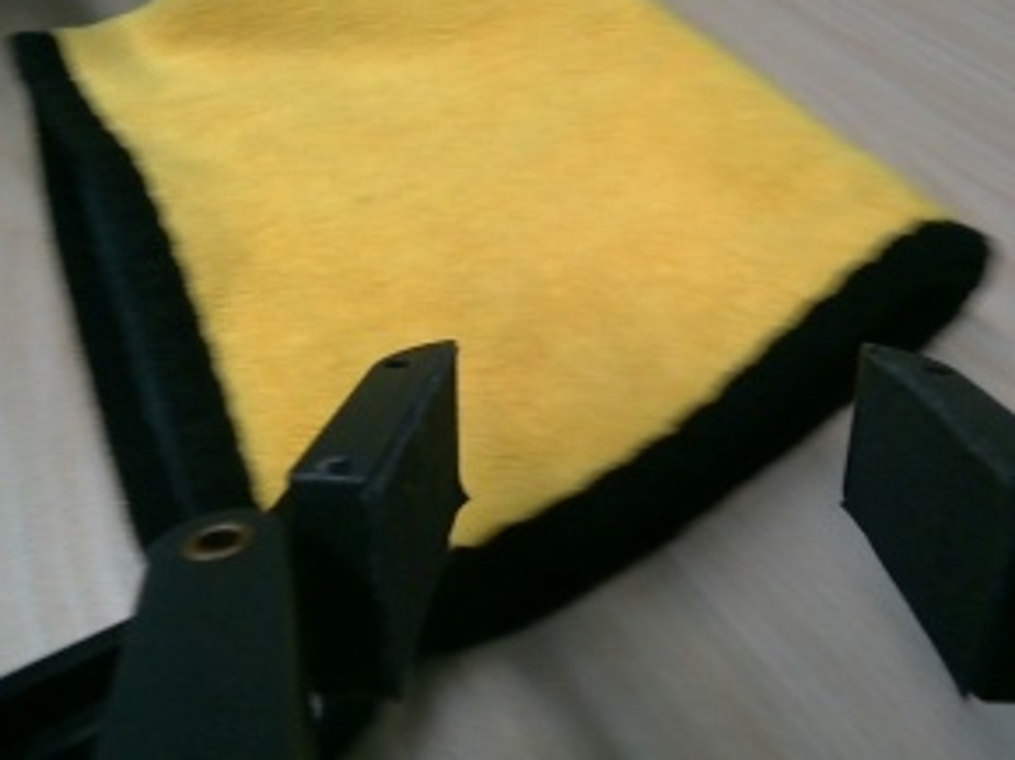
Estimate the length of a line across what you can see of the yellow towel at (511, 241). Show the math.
Physical size: about 17.5 cm
Edges: (102, 393), (820, 127)
Size in the image = sqrt((820 - 102)^2 + (393 - 127)^2) = 766 px
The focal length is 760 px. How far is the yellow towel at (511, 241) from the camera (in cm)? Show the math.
Depth = focal length * physical size / size in the image = 760 * 17.5 / 766 = 17.4 cm
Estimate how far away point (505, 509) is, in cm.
13.5
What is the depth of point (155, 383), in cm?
15.1
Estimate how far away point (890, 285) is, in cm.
16.3
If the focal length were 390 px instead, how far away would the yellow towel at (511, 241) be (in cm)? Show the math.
Depth = focal length * physical size / size in the image = 390 * 17.5 / 766 = 8.9 cm
